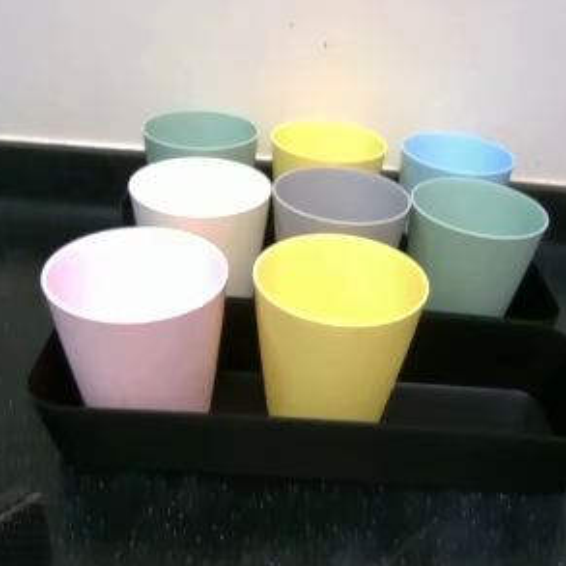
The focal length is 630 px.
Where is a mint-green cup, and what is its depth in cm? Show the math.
Position in the image: (221, 130)
Edges: (143, 136), (255, 138)
Apparent span = sqrt((255 - 143)^2 + (138 - 136)^2) = 112 px
Real span: about 7.6 cm
Distance = focal length * real span / apparent span = 630 * 7.6 / 112 = 42.8 cm
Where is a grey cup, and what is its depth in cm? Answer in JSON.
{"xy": [333, 199], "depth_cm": 37.1}
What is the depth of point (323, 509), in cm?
28.4
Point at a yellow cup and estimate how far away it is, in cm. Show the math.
Position in the image: (340, 286)
Edges: (340, 236), (340, 418)
Apparent span = 418 - 236 = 182 px
Real span: about 8.7 cm
Distance = focal length * real span / apparent span = 630 * 8.7 / 182 = 30.1 cm
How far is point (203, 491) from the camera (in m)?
0.286
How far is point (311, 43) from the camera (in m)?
0.443
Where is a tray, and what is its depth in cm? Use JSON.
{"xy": [509, 391], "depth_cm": 35.6}
